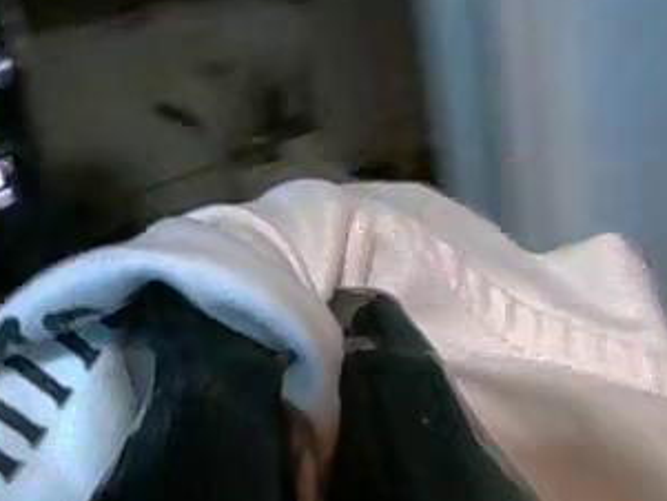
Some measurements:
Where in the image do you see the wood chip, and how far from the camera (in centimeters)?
I don't see the wood chip anywhere in the frame.
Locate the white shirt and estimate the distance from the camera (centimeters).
222,273, 8.1 centimeters
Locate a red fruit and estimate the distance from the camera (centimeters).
I'd need a view that shows the red fruit, and this one doesn't.
